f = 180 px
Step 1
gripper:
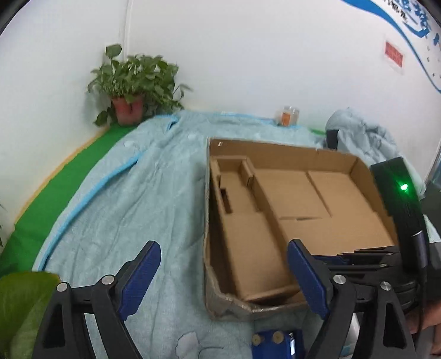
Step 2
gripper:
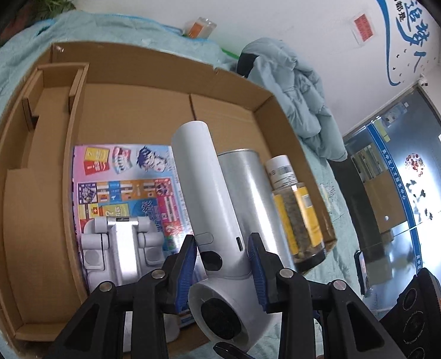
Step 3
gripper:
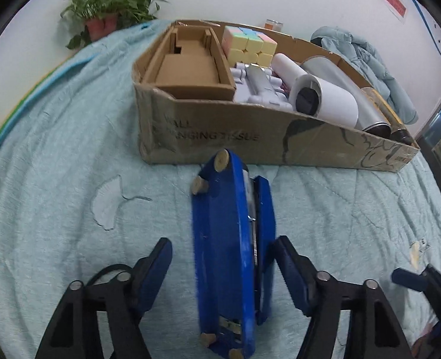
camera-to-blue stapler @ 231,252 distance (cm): 9.6
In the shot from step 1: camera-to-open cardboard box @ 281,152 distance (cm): 44.7
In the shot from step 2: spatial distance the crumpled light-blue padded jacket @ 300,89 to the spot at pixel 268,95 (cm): 19.2
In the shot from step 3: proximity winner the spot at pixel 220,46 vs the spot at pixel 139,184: spot at pixel 139,184
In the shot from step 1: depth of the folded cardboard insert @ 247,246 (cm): 21.8
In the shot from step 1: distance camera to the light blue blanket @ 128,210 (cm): 31.9
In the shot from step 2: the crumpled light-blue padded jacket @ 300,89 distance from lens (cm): 48.6
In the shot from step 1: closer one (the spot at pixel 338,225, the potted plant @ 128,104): spot at pixel 338,225
